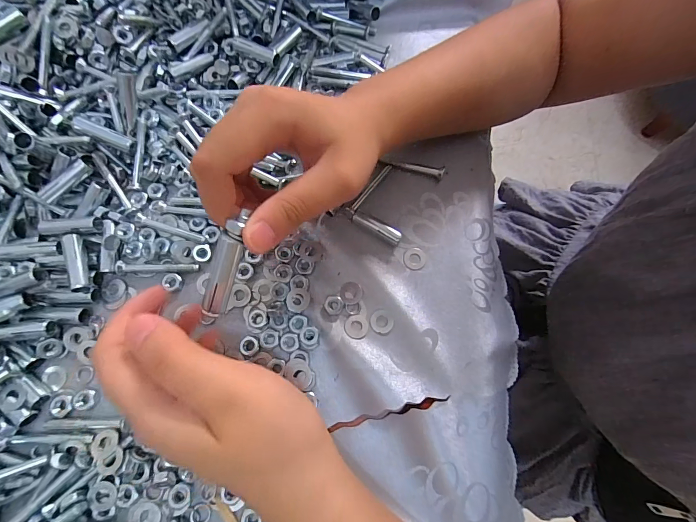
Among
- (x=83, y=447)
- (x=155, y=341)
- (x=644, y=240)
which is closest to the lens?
(x=155, y=341)

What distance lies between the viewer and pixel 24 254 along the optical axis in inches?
9.19

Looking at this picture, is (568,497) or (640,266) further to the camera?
(568,497)

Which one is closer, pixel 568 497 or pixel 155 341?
pixel 155 341

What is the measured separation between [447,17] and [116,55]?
11.67 inches

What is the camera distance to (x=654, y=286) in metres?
0.234

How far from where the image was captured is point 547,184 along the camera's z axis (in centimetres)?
118.0

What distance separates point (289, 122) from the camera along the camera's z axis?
15.2cm

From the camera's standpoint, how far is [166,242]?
251 millimetres

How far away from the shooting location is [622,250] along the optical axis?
0.833 ft

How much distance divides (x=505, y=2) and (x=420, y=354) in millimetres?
341

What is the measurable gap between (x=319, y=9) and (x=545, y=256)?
0.345 meters

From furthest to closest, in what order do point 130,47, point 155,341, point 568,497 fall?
point 568,497 → point 130,47 → point 155,341

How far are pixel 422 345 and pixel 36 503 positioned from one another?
0.820 ft

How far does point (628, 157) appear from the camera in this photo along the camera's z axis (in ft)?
3.747

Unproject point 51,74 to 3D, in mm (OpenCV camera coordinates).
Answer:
(-230, -145, 263)

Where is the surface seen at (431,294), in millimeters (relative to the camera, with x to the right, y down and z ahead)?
(62, 25, 248)

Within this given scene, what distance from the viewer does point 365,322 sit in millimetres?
242

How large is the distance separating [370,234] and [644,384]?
0.230 m

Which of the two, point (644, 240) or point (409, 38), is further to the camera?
point (409, 38)

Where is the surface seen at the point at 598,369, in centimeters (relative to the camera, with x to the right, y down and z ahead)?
(20.0, 8.7, 27.0)

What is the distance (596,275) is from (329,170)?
0.827 feet

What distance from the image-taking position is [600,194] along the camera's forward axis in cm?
46.3
